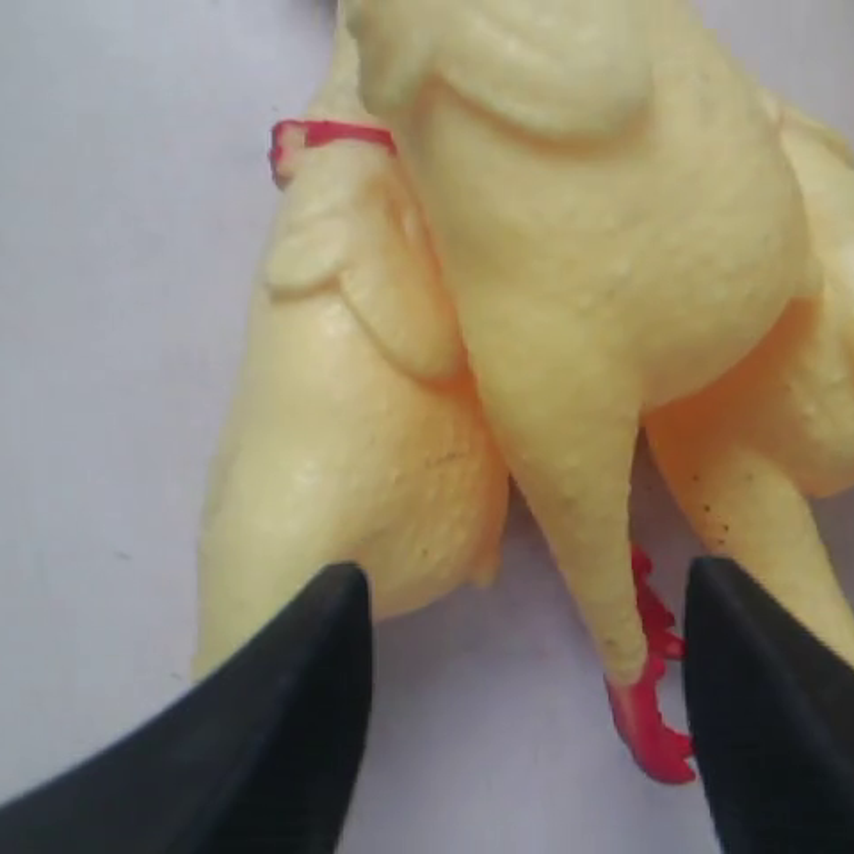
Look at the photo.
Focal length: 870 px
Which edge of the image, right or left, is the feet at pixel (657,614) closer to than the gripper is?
right
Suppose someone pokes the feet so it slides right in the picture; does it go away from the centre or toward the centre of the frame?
away from the centre
